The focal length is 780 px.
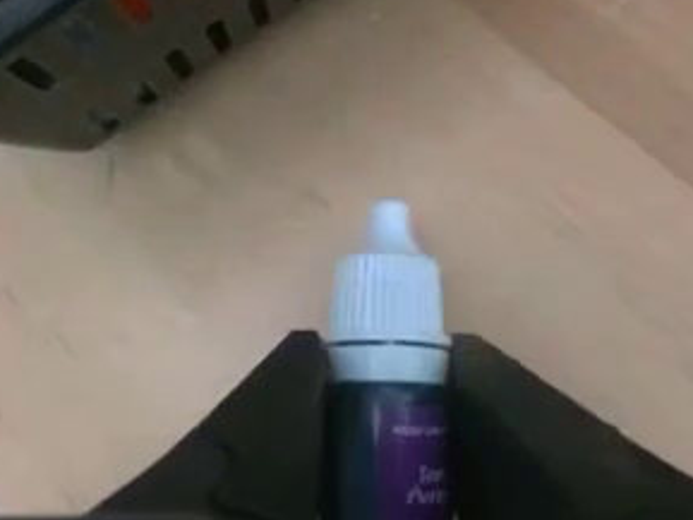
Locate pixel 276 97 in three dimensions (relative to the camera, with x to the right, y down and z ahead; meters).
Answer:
(-0.011, -0.025, 0.117)

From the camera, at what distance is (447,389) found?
9.6 cm

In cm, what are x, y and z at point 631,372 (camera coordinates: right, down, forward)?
(3.8, 1.5, 10.6)

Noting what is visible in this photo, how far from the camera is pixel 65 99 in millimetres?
89

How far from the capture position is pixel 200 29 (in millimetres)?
99

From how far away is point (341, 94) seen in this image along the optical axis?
116 mm

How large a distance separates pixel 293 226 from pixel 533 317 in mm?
36

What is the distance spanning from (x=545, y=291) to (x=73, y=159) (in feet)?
0.241

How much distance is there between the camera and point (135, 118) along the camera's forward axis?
0.115 metres

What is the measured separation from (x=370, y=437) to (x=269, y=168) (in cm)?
4.4

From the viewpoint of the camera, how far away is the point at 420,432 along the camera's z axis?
9.1 centimetres

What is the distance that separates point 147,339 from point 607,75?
0.077 meters

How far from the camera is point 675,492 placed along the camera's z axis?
0.214 feet

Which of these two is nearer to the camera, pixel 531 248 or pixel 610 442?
pixel 610 442

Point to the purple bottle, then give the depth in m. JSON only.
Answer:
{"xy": [392, 422], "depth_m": 0.091}

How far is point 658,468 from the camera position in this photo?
0.228 feet

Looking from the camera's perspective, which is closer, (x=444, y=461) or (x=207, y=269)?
(x=444, y=461)
